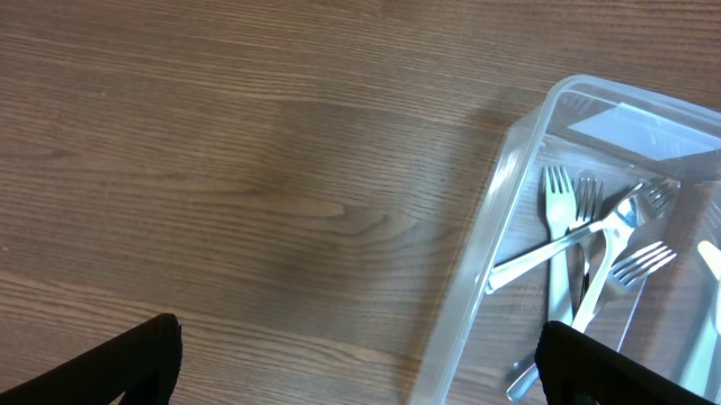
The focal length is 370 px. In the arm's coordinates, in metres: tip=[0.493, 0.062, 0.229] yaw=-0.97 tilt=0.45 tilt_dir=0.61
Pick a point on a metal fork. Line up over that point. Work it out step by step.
Metal fork: at (629, 271)
Spot straight below the gripper: (362, 240)
Gap right in the picture ≈ 0.238 m
Gap up in the picture ≈ -0.025 m
Picture right, in the arm's axes = (cos(yaw), sin(yaw)) = (cos(-0.97), sin(-0.97)) = (0.565, -0.825)
Picture up, in the arm's axes = (-sin(yaw), cos(yaw)) = (0.825, 0.565)
Move = gap right × picture right + gap up × picture up = 0.238 × (0.565, -0.825) + (-0.025) × (0.825, 0.565) = (0.114, -0.210) m
Goal = tip + move = (0.493, 0.062) + (0.114, -0.210) = (0.607, -0.148) m
Distance to move = √(0.114² + (-0.210)²) = 0.239 m
Lined up before the move (within 0.02 m)? 0.239 ≥ 0.02, so no
